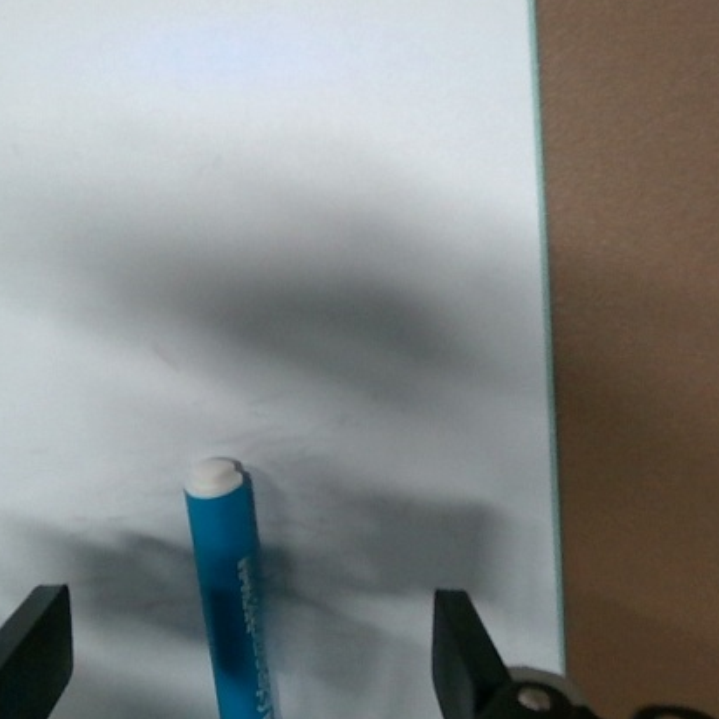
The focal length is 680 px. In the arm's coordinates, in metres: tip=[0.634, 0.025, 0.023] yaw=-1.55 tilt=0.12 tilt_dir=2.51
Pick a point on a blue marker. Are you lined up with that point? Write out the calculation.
Blue marker: pixel (219, 489)
Spot straight below the gripper: (267, 568)
Error right in the image ≈ -0.011 m
Error up in the image ≈ 0.026 m
Image right, in the arm's axes = (cos(yaw), sin(yaw)) = (cos(-1.55), sin(-1.55)) = (0.021, -1.000)
Image up, in the arm's axes = (-sin(yaw), cos(yaw)) = (1.000, 0.021)
Move = error right × image right + error up × image up = -0.011 × (0.021, -1.000) + 0.026 × (1.000, 0.021) = (0.026, 0.012) m
Target = tip + move = (0.634, 0.025) + (0.026, 0.012) = (0.660, 0.037) m
Length of the move = √(0.026² + 0.012²) = 0.029 m
Lined up (within 0.02 m)? 0.029 ≥ 0.02, so no
